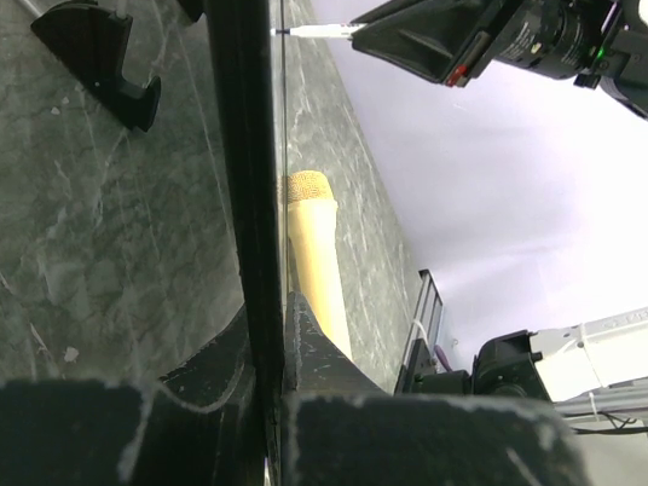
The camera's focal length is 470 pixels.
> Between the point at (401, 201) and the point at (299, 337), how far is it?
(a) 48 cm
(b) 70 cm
(b)
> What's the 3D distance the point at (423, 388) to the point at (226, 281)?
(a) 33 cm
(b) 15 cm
(a)
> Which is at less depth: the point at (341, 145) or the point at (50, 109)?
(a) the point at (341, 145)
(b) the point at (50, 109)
(b)
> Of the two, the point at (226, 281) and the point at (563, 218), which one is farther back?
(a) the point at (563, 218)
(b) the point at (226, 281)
(a)
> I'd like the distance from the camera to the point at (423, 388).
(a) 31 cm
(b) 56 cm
(b)
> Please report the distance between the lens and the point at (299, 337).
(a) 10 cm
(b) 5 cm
(a)
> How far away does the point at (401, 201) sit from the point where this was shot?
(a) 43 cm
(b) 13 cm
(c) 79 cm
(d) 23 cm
(c)
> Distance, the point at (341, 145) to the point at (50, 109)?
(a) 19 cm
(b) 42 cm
(b)
